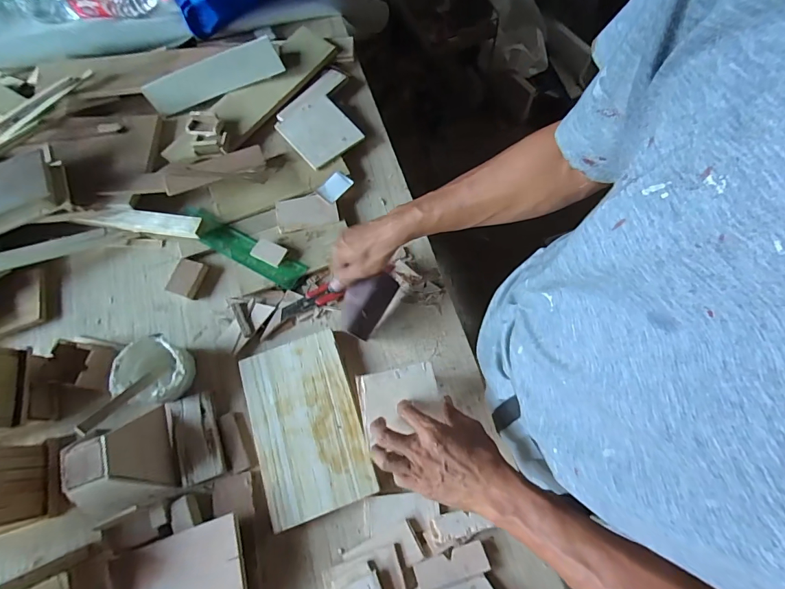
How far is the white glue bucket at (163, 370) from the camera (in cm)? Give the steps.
Edge pixels: (110, 369), (196, 369)
True size ≈ 12.4 cm
Size in pixels = 196 - 110 = 86 px
Focal length ≈ 400 px
Depth = focal length * true size / size in pixels = 400 * 12.4 / 86 = 57.7 cm
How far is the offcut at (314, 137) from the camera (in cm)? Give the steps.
Edge pixels: (297, 107), (339, 157)
True size ≈ 11.9 cm
Size in pixels = sqrt((339 - 297)^2 + (157 - 107)^2) = 65 px
Depth = focal length * true size / size in pixels = 400 * 11.9 / 65 = 73.2 cm
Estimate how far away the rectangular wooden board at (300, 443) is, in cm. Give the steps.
Edge pixels: (295, 338), (327, 515)
True size ≈ 24.8 cm
Size in pixels = sqrt((327 - 295)^2 + (515 - 338)^2) = 180 px
Depth = focal length * true size / size in pixels = 400 * 24.8 / 180 = 55.1 cm
